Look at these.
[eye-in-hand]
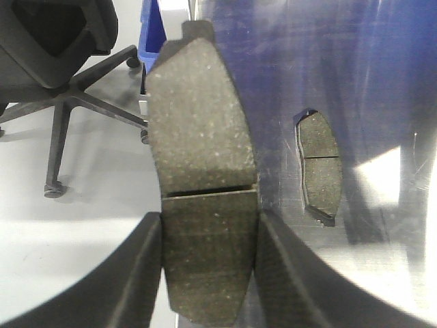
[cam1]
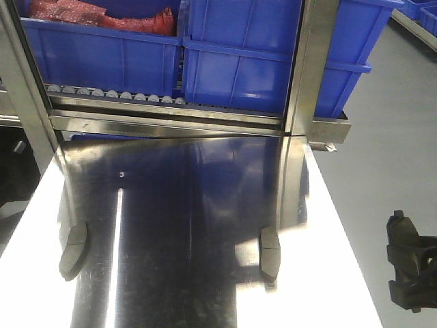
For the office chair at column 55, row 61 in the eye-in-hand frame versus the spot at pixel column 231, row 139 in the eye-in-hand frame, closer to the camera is the spot at pixel column 231, row 139 in the eye-in-hand frame.
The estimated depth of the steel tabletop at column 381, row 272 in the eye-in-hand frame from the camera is 27.4 cm.
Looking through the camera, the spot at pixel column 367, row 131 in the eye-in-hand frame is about 32.8 cm away.
